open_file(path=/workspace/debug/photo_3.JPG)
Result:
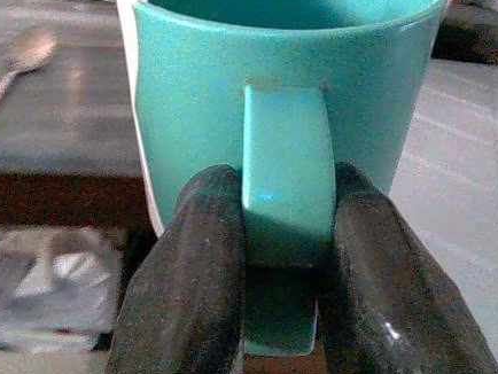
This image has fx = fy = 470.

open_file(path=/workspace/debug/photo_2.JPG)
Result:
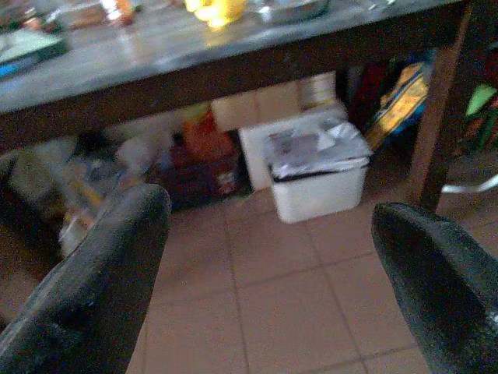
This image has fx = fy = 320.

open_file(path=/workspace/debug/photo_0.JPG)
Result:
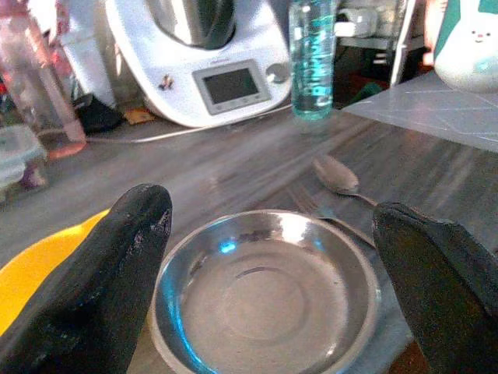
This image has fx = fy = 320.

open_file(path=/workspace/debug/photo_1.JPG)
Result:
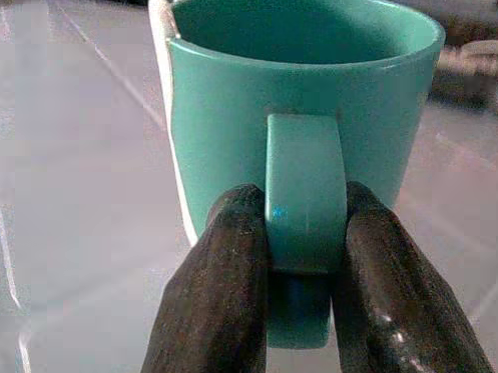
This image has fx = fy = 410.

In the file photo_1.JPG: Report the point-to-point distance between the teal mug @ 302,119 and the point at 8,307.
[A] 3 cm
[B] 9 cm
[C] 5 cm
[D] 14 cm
[D]
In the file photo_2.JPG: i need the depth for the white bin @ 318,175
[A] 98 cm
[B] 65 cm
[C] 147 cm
[A]
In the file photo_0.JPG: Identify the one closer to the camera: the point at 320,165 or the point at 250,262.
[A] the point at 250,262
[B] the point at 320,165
[A]
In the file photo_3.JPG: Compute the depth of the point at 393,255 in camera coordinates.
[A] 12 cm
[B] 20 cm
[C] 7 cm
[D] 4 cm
[C]
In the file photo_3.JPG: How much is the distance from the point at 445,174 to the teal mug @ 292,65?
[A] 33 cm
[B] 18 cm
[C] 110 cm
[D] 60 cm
[A]
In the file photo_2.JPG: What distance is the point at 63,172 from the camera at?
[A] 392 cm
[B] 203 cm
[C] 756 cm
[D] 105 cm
[D]
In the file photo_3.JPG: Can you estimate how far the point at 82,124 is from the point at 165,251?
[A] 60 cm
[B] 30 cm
[B]
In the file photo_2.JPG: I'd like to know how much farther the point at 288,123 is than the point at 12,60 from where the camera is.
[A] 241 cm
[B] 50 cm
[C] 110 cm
[B]
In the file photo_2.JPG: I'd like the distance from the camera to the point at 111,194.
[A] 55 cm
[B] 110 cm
[B]
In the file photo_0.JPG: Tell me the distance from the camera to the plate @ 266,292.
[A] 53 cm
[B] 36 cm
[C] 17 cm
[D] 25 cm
[D]
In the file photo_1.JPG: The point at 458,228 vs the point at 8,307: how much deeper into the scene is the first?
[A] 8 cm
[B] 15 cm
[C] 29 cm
[A]
